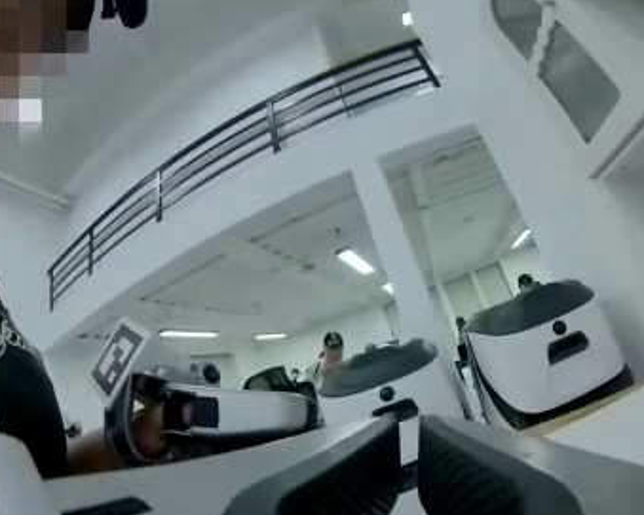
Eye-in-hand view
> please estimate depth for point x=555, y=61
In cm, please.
46.3 cm.
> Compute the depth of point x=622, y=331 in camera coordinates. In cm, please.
76.4 cm.
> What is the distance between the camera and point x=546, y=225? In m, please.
1.269 m.
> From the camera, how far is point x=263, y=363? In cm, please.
508.6 cm.
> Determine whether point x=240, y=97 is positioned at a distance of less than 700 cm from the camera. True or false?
True.
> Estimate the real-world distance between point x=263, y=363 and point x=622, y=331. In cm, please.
516.9 cm.
